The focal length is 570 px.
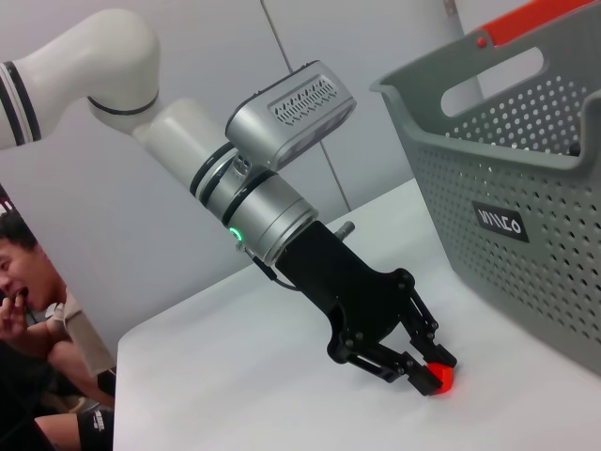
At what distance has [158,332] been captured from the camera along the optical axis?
72.5cm

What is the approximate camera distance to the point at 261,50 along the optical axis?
76.4cm

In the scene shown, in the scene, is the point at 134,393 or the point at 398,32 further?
the point at 398,32

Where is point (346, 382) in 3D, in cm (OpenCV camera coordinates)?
(3.3, 12.9, 47.2)

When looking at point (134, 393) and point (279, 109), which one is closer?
point (279, 109)

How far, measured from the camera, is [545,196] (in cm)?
31.6

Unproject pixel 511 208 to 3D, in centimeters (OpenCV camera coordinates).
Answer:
(12.7, -1.2, 35.4)

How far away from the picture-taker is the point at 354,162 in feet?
2.77

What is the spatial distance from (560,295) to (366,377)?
0.17 meters

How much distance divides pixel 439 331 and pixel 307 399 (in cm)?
12.5

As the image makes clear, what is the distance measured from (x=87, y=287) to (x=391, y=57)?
0.53 m

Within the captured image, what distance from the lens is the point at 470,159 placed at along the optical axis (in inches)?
14.53

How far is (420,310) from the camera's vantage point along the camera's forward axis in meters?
0.43

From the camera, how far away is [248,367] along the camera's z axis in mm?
556

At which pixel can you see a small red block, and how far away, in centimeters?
(441, 378), 41.2 centimeters

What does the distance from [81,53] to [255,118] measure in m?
0.14

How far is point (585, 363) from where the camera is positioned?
37.0 centimetres

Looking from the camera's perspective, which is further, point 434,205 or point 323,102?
point 434,205
